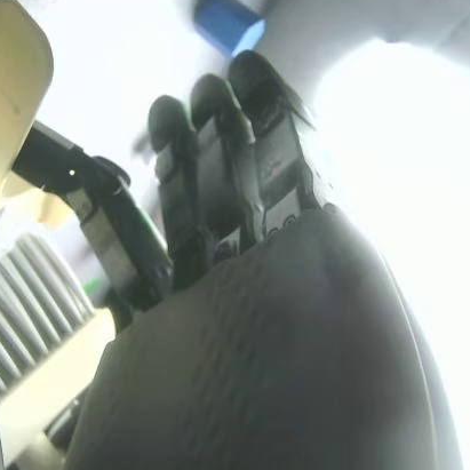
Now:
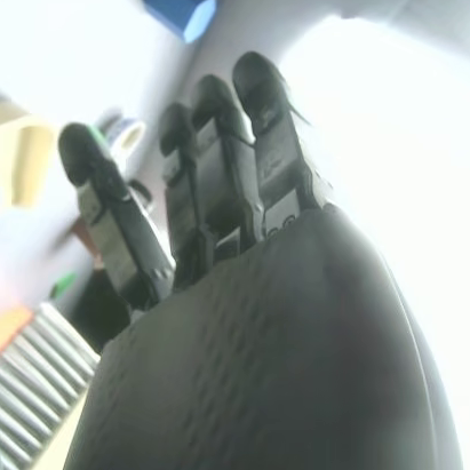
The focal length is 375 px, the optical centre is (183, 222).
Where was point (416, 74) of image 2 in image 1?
[460, 101]
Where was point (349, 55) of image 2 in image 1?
[391, 78]
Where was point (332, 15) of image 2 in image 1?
[376, 39]
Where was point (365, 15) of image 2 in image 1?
[410, 40]
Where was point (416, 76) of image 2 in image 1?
[460, 102]
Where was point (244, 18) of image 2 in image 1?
[286, 38]
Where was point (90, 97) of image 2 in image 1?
[136, 111]
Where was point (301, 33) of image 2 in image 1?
[343, 55]
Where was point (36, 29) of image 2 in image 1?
[96, 47]
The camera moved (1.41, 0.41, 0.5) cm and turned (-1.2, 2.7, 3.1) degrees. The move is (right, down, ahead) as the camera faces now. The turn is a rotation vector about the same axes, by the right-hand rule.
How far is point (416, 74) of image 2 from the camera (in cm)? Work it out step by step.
Same point in image 1: (460, 101)
Lens distortion: small
Corrected for the turn = (460, 101) rotated by (1.2, -2.7, -3.1) degrees = (429, 82)
Shift in x = 429 - 416 = 13 px
Pixels from centre = 429 - 183 = 246 px
Depth = (focal length * move right - pixels from centre * move ahead) / shift = (375 * 1.41 - 246 * 0.5) / 13 = (528.75 - 123) / 13 = 405.75 / 13 = 31.2 cm
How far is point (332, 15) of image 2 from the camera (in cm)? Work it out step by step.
Same point in image 1: (376, 39)
Lens distortion: small
Corrected for the turn = (376, 39) rotated by (1.2, -2.7, -3.1) degrees = (346, 24)
Shift in x = 346 - 332 = 14 px
Pixels from centre = 346 - 183 = 163 px
Depth = (focal length * move right - pixels from centre * move ahead) / shift = (375 * 1.41 - 163 * 0.5) / 14 = (528.75 - 81.5) / 14 = 447.25 / 14 = 31.9 cm
